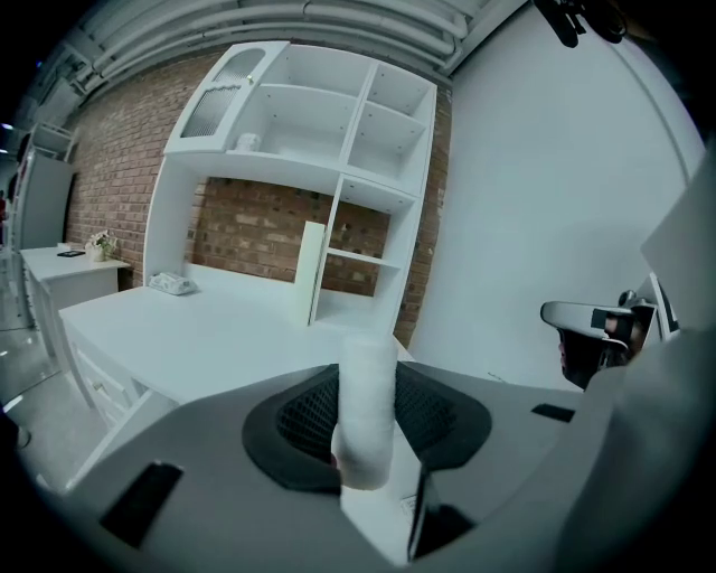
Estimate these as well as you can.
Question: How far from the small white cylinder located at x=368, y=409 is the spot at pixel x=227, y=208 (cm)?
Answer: The vector from the spot at pixel x=227, y=208 to the small white cylinder located at x=368, y=409 has a length of 94.8 cm.

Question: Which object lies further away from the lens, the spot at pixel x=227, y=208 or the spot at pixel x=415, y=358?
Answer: Between the spot at pixel x=227, y=208 and the spot at pixel x=415, y=358, the more distant from the lens is the spot at pixel x=415, y=358.

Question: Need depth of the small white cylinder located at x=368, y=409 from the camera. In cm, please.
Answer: Relative to the camera, the small white cylinder located at x=368, y=409 sits at a depth of 8.1 cm.

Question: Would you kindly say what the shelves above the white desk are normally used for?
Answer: Storing or displaying things

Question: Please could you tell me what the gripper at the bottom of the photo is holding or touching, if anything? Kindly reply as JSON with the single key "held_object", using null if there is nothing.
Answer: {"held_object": "white cylindrical roll"}

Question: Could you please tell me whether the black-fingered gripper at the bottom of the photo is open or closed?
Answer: Closed on an object

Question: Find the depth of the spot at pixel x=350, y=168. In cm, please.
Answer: The spot at pixel x=350, y=168 sits 46.8 cm from the camera.

